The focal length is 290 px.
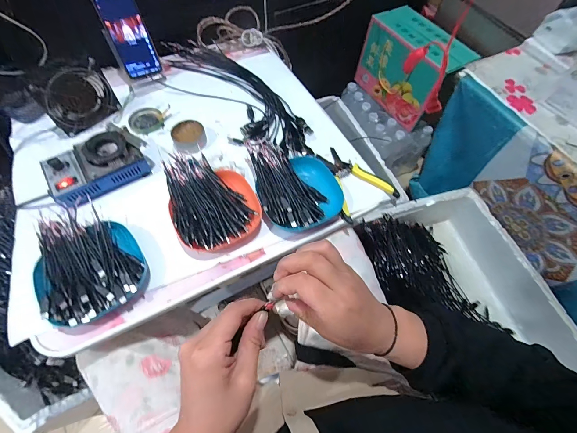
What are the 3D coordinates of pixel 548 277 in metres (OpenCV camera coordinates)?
(0.652, 0.153, 0.712)

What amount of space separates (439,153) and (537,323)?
1.631 feet

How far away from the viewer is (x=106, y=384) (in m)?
0.438

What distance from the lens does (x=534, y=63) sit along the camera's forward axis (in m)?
0.684

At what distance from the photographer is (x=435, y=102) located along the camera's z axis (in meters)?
0.514

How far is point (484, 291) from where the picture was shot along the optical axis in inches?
32.41

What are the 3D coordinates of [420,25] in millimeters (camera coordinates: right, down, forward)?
(402, -584, 856)

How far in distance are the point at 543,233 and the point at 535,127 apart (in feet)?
0.854

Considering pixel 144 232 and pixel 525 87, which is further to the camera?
pixel 525 87

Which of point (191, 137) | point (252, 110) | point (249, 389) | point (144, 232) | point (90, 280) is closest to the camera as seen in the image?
point (249, 389)

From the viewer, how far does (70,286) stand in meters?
0.384

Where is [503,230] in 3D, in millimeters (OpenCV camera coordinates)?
(560, 36, 741)

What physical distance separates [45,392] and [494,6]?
4.756 feet

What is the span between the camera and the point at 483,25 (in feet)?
2.501

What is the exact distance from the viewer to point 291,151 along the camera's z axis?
56.1 centimetres

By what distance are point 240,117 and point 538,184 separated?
66.7 centimetres

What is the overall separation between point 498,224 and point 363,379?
0.617 meters

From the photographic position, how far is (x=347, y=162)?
21.85 inches

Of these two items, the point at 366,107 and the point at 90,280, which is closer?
the point at 90,280

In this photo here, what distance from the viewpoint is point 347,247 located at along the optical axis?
1.666 feet

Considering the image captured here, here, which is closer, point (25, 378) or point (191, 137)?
point (191, 137)

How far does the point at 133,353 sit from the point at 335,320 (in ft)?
1.191

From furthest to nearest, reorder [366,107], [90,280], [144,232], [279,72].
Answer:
[366,107] > [279,72] > [144,232] > [90,280]
